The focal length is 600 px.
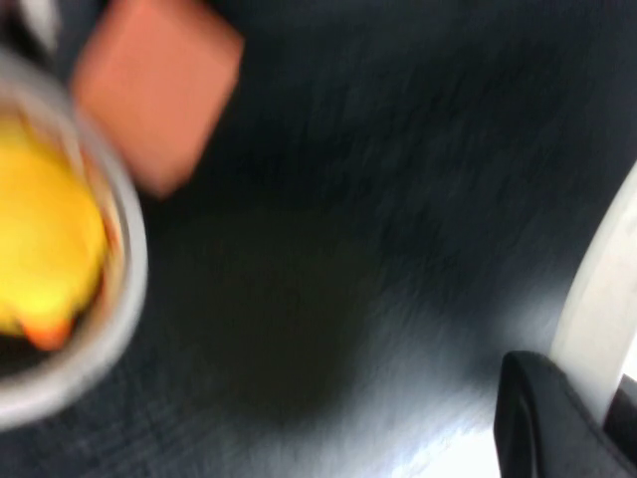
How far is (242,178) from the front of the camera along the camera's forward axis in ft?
0.874

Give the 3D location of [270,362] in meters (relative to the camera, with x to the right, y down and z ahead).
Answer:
(-0.019, 0.051, 0.260)

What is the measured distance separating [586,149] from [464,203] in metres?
0.113

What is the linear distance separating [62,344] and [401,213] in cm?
17.1

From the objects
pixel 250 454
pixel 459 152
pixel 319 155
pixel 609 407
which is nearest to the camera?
pixel 609 407

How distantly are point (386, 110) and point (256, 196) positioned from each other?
90mm

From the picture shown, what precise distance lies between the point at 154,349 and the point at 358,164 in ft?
0.432

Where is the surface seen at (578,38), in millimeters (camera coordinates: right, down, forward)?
(173, -136, 397)

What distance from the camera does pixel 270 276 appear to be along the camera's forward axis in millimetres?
266

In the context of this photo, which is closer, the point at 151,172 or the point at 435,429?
the point at 151,172

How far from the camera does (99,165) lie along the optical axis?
0.709 feet

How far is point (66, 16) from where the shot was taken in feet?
0.756

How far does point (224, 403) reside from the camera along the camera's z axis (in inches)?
9.78

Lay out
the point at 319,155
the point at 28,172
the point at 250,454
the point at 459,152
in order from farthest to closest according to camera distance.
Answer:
the point at 459,152
the point at 319,155
the point at 250,454
the point at 28,172

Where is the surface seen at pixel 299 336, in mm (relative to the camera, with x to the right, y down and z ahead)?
(-7, 40, 268)

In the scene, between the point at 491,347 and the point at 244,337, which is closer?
the point at 244,337

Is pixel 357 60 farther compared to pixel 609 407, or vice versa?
pixel 357 60

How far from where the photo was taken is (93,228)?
21.8cm

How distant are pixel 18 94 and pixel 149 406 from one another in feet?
0.408

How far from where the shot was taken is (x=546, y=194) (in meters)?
0.359

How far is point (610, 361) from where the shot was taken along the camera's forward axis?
10.0 cm

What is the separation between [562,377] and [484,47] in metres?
0.293

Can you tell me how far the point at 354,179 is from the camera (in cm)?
29.5
